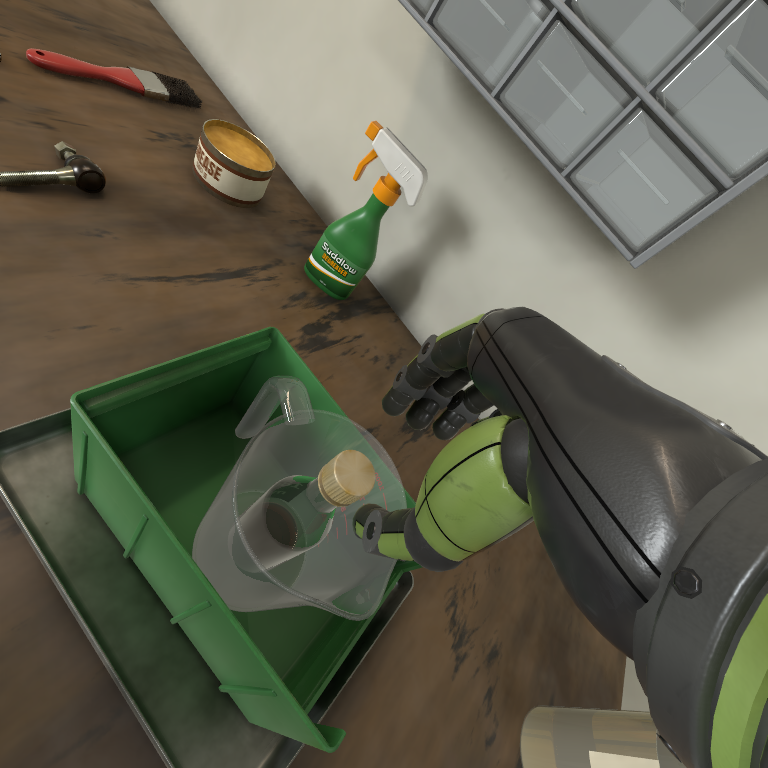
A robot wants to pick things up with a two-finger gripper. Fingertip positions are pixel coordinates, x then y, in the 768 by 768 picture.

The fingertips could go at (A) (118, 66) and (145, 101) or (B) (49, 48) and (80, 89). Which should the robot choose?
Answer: A

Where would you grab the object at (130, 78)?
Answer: [[114, 65], [139, 99]]

